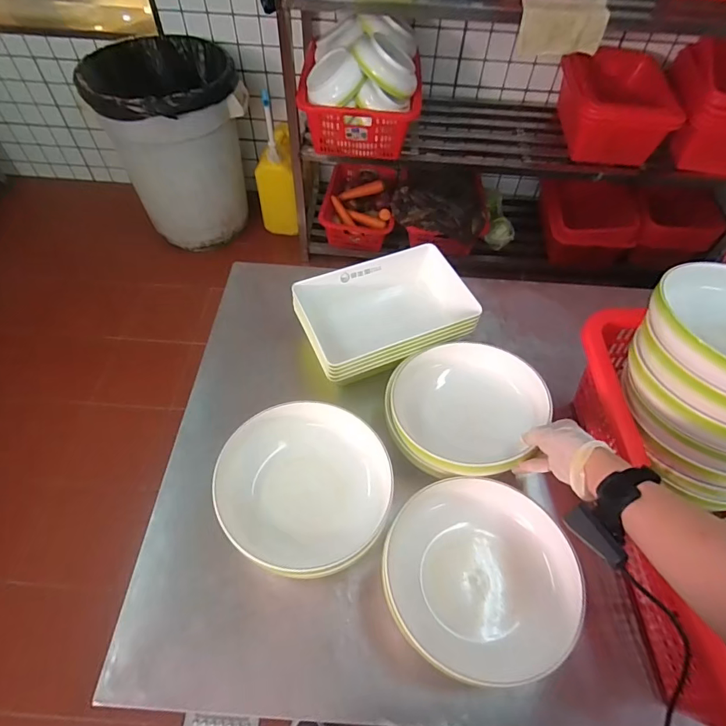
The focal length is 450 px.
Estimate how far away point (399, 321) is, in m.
0.794
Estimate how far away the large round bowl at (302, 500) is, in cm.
63.3
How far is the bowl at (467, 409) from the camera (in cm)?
74.0
